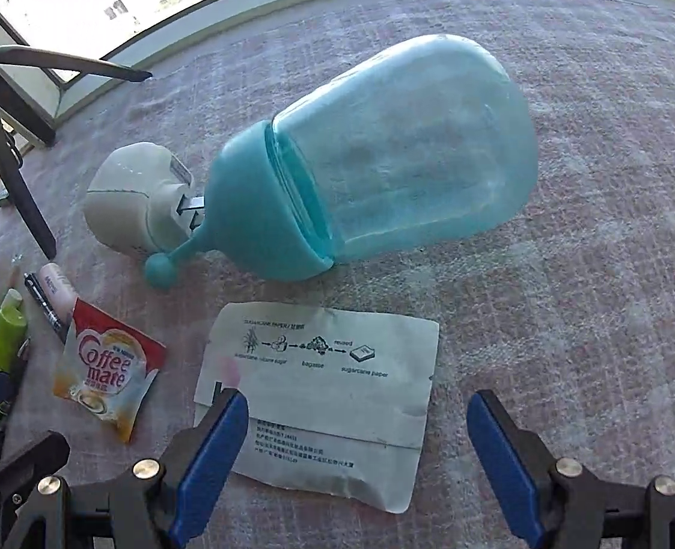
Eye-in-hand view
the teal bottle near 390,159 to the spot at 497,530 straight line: 14.2cm.
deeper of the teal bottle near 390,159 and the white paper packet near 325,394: The white paper packet.
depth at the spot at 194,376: 16.0cm.
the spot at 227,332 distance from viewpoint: 15.9cm.
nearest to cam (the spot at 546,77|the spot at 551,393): The spot at 551,393.
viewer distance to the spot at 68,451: 11.9cm.
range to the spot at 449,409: 13.1cm.
